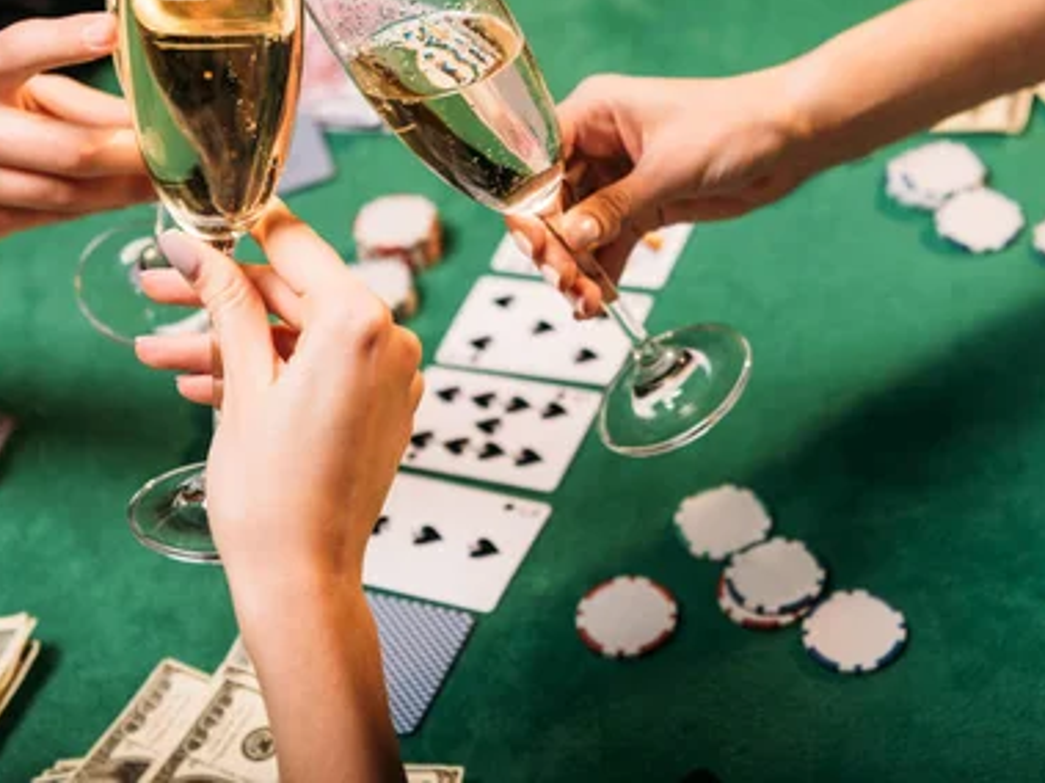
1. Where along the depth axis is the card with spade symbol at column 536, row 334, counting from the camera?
The depth is 1117 mm.
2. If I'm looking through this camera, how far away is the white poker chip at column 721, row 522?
1006 mm from the camera.
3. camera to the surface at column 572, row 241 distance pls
About 993 mm.
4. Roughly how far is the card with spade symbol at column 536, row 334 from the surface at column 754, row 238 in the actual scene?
Roughly 113 mm in a straight line.
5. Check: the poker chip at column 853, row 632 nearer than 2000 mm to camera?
Yep.
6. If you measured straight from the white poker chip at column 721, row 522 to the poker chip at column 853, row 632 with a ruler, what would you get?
It comes to 80 mm.
